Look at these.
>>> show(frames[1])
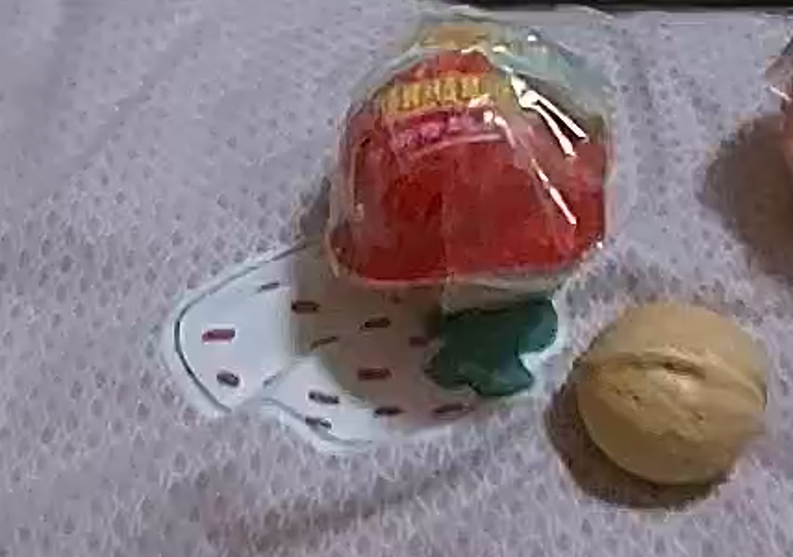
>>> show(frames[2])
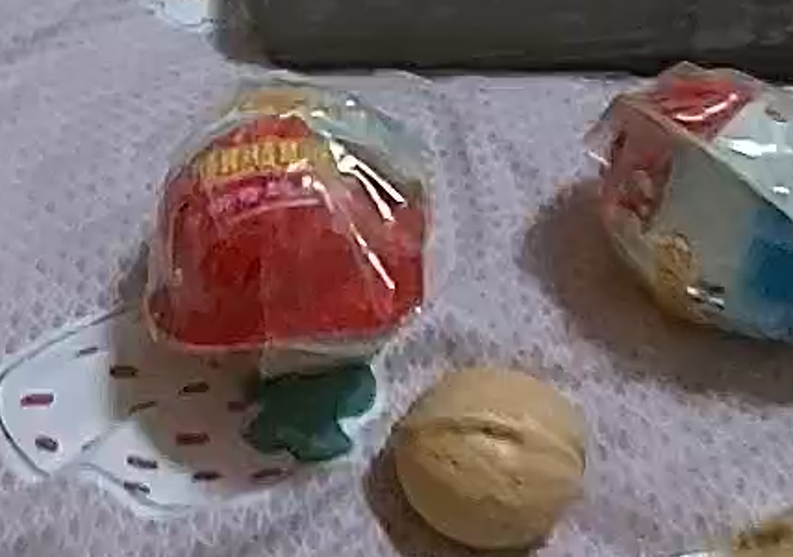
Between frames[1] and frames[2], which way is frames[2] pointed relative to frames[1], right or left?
Right.
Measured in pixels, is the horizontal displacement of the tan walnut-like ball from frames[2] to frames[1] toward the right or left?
Right.
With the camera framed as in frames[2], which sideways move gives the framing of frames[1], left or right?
Left.
